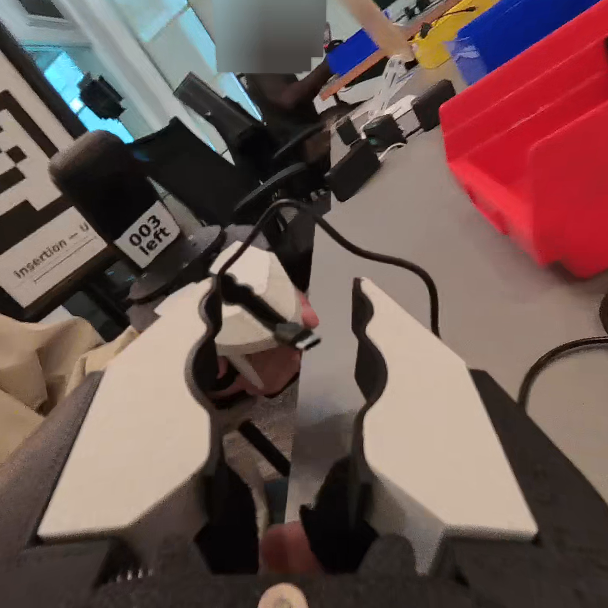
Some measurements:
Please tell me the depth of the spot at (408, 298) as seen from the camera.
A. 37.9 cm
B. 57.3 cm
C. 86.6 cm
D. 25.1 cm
A

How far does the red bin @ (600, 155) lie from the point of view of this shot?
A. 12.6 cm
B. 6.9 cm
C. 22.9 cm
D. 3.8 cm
C

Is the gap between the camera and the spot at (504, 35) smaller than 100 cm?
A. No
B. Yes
B

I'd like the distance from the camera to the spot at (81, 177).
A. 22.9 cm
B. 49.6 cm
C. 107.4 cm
A

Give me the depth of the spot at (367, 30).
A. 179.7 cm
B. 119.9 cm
B

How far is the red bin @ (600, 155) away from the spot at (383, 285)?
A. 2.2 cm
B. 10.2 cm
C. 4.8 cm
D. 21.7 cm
D

